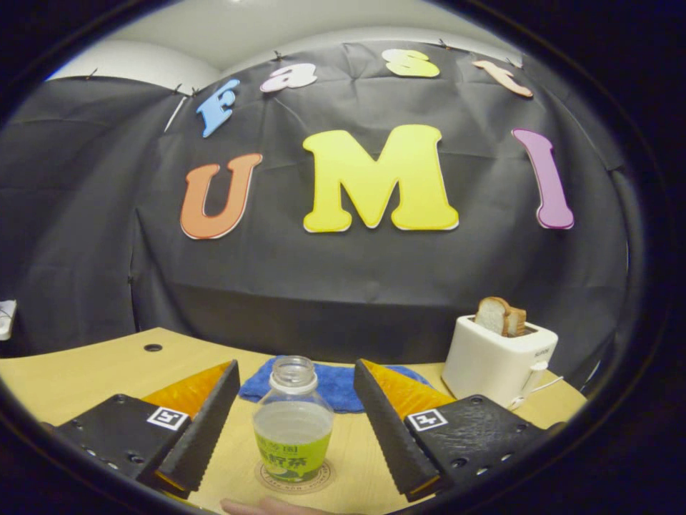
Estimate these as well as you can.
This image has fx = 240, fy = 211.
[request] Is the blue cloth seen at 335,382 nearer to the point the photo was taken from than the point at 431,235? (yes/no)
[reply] Yes.
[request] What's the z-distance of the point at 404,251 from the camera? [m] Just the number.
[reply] 0.495
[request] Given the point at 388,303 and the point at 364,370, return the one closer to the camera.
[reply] point at 364,370
